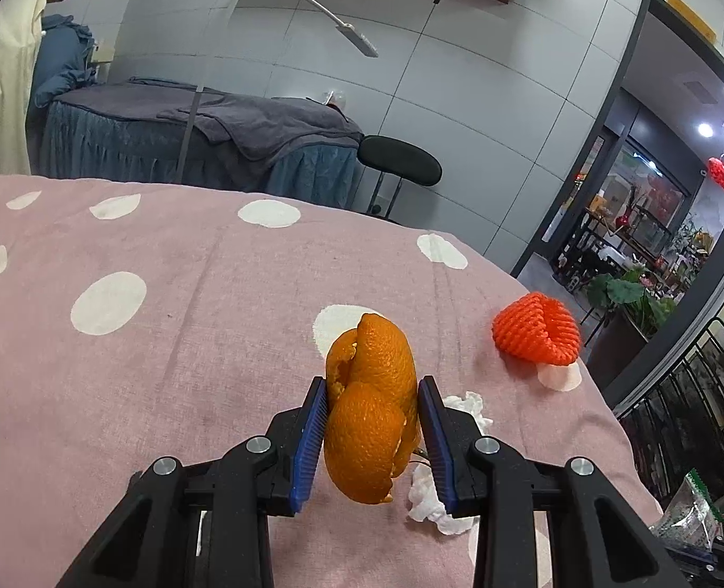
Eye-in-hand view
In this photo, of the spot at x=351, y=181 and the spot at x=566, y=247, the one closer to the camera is the spot at x=351, y=181.
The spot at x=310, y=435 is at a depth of 3.4 in.
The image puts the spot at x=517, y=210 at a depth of 43.8 in.
